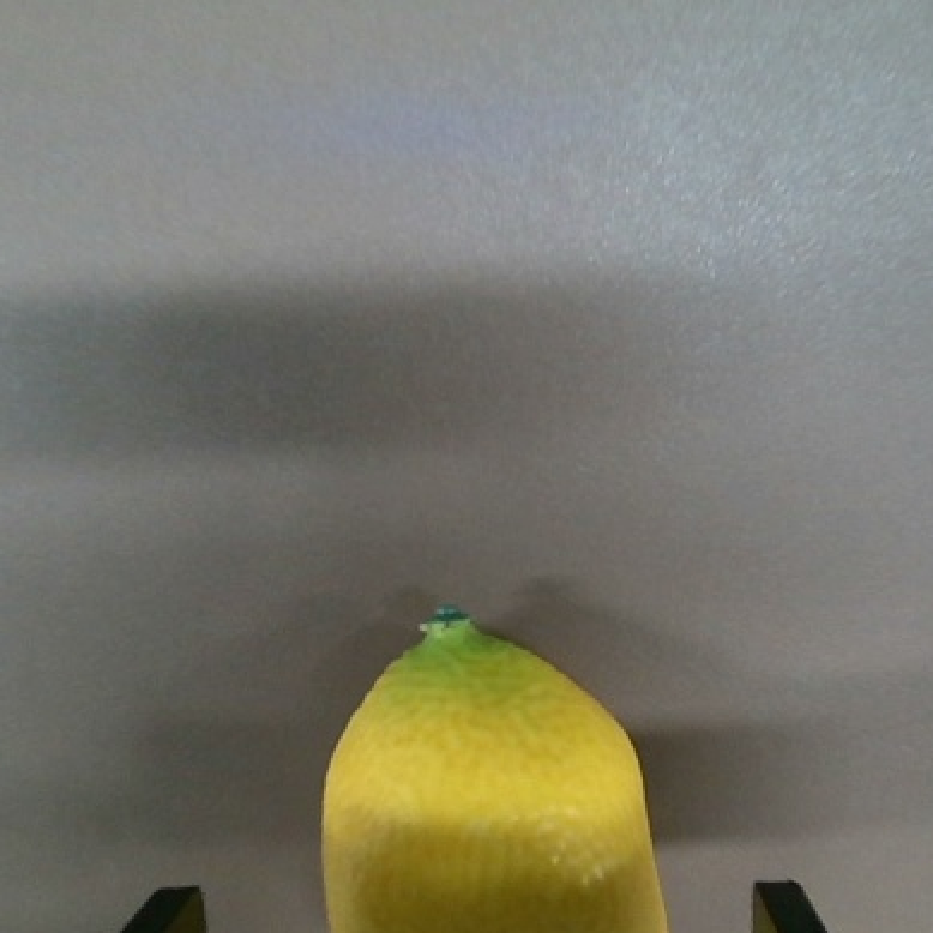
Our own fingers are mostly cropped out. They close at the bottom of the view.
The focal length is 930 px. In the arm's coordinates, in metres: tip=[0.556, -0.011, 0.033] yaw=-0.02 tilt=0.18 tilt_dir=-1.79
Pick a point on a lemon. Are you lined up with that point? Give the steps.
Lemon: at (492, 881)
Spot straight below the gripper: (482, 898)
Offset right in the image ≈ 0.004 m
Offset up in the image ≈ 0.018 m
Image right, in the arm's axes = (cos(yaw), sin(yaw)) = (cos(-0.02), sin(-0.02)) = (1.000, -0.020)
Image up, in the arm's axes = (-sin(yaw), cos(yaw)) = (0.020, 1.000)
Move = offset right × image right + offset up × image up = 0.004 × (1.000, -0.020) + 0.018 × (0.020, 1.000) = (0.004, 0.018) m
Goal = tip + move = (0.556, -0.011) + (0.004, 0.018) = (0.560, 0.007) m
Distance to move = √(0.004² + 0.018²) = 0.018 m
Lined up (within 0.02 m)? 0.018 < 0.02, so yes
